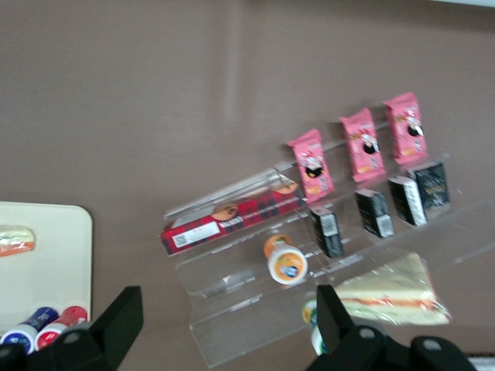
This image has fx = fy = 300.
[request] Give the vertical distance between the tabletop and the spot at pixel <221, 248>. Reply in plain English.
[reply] It's 1.8 cm up.
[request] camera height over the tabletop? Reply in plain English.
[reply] The camera is at 58.9 cm.
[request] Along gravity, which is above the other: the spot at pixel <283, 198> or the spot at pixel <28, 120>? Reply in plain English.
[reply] The spot at pixel <283, 198> is higher.
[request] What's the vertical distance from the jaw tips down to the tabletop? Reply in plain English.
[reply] The tips are 44.0 cm up.
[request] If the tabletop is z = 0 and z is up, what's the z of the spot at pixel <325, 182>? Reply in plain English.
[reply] It's 6.7 cm up.
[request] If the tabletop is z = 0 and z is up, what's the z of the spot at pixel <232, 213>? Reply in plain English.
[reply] Its height is 11.3 cm.
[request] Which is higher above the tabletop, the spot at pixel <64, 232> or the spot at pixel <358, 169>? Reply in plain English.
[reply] It's the spot at pixel <358, 169>.
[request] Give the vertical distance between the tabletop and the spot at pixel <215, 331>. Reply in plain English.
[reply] It's 14.5 cm up.
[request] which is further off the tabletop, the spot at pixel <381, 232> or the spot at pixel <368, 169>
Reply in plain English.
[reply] It's the spot at pixel <381, 232>.
